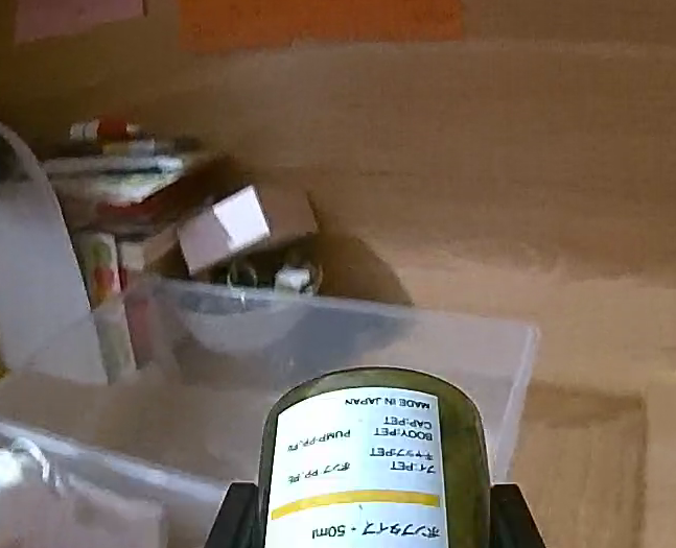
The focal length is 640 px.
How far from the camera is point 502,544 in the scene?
92mm

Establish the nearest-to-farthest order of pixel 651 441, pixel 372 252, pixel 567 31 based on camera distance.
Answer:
1. pixel 651 441
2. pixel 567 31
3. pixel 372 252

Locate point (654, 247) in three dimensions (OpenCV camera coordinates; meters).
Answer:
(0.210, -0.021, 0.395)

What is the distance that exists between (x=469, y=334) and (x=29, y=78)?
44.2cm

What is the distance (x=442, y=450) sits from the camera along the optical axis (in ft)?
0.312

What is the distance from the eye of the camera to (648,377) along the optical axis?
1.278 ft

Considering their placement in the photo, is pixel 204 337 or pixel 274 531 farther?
pixel 204 337

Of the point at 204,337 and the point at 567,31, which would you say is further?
the point at 204,337

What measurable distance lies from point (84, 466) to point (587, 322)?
339 mm

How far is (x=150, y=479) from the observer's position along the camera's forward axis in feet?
0.787

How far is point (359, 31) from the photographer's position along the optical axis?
16.16 inches

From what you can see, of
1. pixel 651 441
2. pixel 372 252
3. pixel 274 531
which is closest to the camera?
pixel 274 531

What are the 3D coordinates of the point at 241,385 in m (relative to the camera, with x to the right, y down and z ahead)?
(-0.064, 0.073, 0.421)

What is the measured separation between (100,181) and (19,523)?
0.247 m

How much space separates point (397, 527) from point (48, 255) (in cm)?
39.0

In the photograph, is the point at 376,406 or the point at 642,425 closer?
the point at 376,406

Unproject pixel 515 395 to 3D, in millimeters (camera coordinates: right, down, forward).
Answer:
(76, 51, 267)

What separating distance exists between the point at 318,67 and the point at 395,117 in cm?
6.4

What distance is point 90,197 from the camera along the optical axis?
39.4 cm

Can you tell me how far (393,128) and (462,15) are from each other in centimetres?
9.2

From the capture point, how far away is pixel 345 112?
438 mm

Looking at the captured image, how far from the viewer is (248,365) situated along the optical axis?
16.31 inches

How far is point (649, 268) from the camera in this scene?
1.314ft
